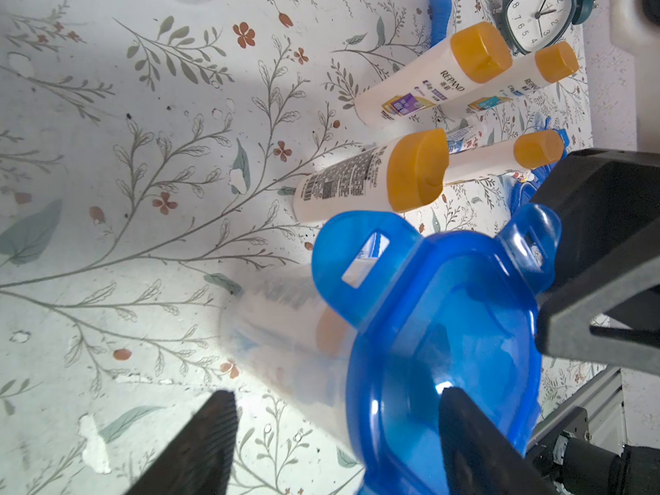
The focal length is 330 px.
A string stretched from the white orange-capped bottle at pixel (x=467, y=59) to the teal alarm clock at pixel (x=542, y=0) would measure 31.1 cm.
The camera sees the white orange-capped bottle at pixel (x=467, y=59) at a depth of 21.0 cm.
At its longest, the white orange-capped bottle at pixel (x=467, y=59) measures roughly 11.5 cm.
